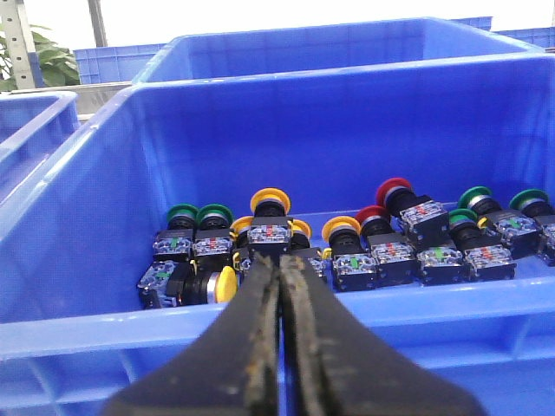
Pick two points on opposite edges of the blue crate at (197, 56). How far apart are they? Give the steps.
True size ~ 42.9 cm
Opposite edges: (152, 60), (494, 34)
Size in the image = sqrt((494 - 152)**2 + (60 - 34)**2) = 343 px
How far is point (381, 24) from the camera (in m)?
0.704
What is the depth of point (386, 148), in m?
0.449
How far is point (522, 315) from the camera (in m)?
0.164
